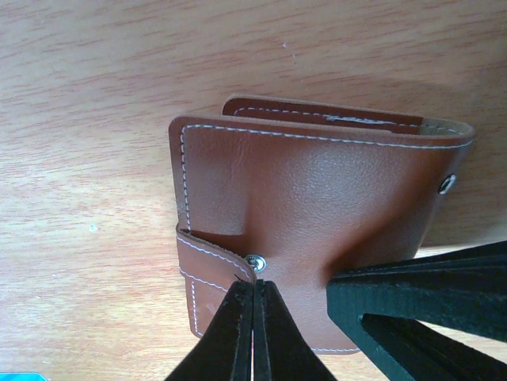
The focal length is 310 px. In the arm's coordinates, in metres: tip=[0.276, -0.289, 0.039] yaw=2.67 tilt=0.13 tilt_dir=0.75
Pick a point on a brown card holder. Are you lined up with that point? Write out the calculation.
Brown card holder: pixel (319, 190)
Spot straight below the gripper: (255, 264)
Offset right in the image ≈ 0.019 m
Offset up in the image ≈ 0.030 m
Image right, in the arm's axes = (cos(yaw), sin(yaw)) = (cos(2.67), sin(2.67)) = (-0.891, 0.454)
Image up, in the arm's axes = (-sin(yaw), cos(yaw)) = (-0.454, -0.891)
Move = offset right × image right + offset up × image up = 0.019 × (-0.891, 0.454) + 0.030 × (-0.454, -0.891) = (-0.031, -0.018) m
Target = tip + move = (0.276, -0.289) + (-0.031, -0.018) = (0.245, -0.307) m
Distance to move = √((-0.031)² + (-0.018)²) = 0.036 m
Lined up (within 0.02 m)? 0.036 ≥ 0.02, so no
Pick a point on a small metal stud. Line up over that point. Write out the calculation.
Small metal stud: pixel (447, 182)
Spot straight below the gripper: (255, 264)
Offset right in the image ≈ 0.057 m
Offset up in the image ≈ 0.031 m
Image right, in the arm's axes = (cos(yaw), sin(yaw)) = (cos(2.67), sin(2.67)) = (-0.891, 0.454)
Image up, in the arm's axes = (-sin(yaw), cos(yaw)) = (-0.454, -0.891)
Move = offset right × image right + offset up × image up = 0.057 × (-0.891, 0.454) + 0.031 × (-0.454, -0.891) = (-0.065, -0.002) m
Target = tip + move = (0.276, -0.289) + (-0.065, -0.002) = (0.211, -0.291) m
Distance to move = √((-0.065)² + (-0.002)²) = 0.065 m
Already lined up (within 0.02 m)? 0.065 ≥ 0.02, so no
